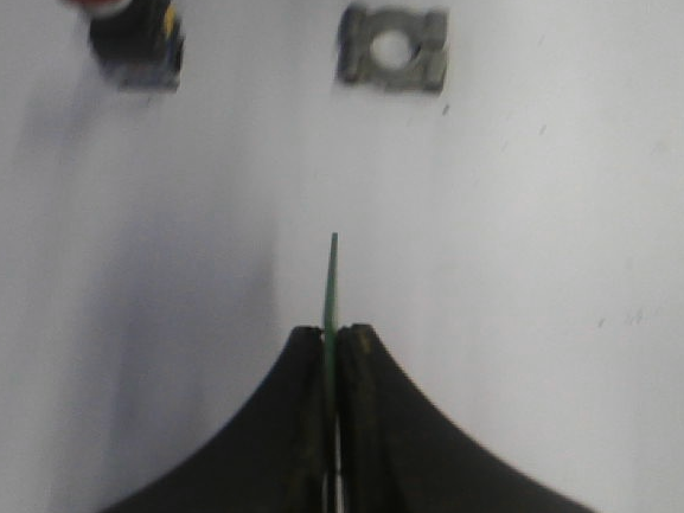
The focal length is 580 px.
distance camera the surface at (549, 279)
A rough figure will do.
=> Estimated at 27 cm.
Please tell me the depth of the surface at (671, 267) as seen from the camera. A rough figure will do.
=> Somewhere near 27 cm.
how about the surface at (123, 290), is it farther than 42 cm from the camera
Yes or no?
=> no
Depth estimate for the surface at (77, 132), please. A rough figure will do.
=> About 30 cm.
For this image, determine the depth of the surface at (237, 424). A rough figure will do.
=> Close to 8 cm.
Need depth of the surface at (614, 40) from the camera. A rough figure will do.
=> That's 30 cm.
What distance separates the surface at (13, 510) from the camera? A rough figure will do.
=> Its depth is about 26 cm.
